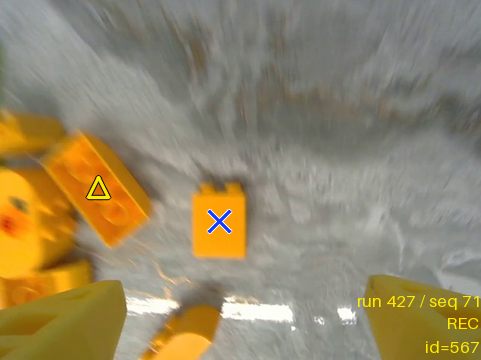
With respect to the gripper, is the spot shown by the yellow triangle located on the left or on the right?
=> Left.
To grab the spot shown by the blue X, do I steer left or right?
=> Left, I think.
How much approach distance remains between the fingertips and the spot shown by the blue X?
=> I'd say 7.6 centimetres.
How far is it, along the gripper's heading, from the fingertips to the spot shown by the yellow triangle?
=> Around 8.5 centimetres to go.
